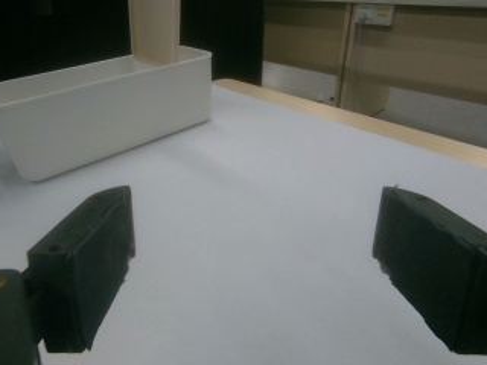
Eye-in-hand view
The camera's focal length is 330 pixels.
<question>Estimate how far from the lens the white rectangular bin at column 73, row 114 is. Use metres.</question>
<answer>That's 0.358 metres.</answer>
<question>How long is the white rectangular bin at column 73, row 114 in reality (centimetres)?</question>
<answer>I'd guess 25.3 centimetres.</answer>
